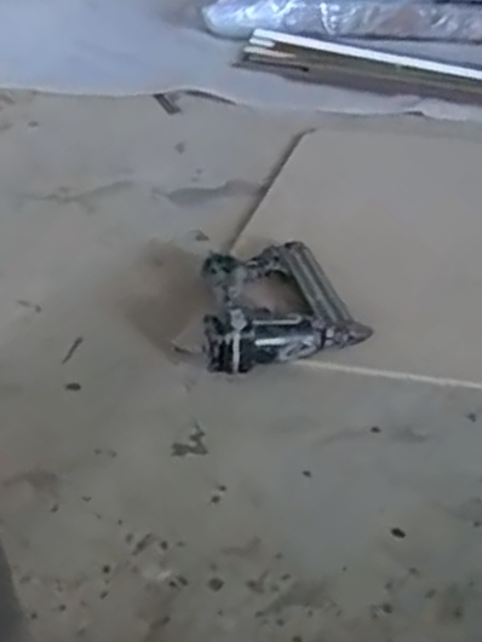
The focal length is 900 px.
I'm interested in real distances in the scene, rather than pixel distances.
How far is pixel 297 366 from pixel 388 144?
73.5cm

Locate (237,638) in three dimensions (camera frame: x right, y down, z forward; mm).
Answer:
(-2, 238, 676)

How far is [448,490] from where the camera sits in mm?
787

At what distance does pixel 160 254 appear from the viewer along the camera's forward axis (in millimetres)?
1158

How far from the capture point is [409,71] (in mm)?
1599

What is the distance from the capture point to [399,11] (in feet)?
5.693

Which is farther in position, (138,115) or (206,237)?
(138,115)

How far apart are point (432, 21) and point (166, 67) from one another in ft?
1.815

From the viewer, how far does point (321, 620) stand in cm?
68.1

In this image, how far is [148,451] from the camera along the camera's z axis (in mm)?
842

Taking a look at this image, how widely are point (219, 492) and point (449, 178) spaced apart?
0.837m

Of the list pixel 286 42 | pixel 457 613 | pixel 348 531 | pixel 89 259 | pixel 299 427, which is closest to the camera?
pixel 457 613

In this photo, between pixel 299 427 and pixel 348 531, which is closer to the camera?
pixel 348 531

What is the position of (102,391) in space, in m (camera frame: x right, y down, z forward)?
(-0.139, 0.071, 0.913)

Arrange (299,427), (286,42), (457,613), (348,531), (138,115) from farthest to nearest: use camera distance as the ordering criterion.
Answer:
1. (286,42)
2. (138,115)
3. (299,427)
4. (348,531)
5. (457,613)

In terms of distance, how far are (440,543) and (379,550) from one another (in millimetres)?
51

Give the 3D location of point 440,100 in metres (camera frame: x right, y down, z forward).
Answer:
(0.334, -0.370, 1.499)

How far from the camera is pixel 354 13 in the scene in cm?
171.0

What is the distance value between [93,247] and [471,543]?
0.647 metres

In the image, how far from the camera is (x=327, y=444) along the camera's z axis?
32.61 inches

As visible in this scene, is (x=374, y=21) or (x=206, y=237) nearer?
(x=206, y=237)

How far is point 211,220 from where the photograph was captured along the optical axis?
120.9 centimetres

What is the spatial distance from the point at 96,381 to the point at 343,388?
25.0 cm
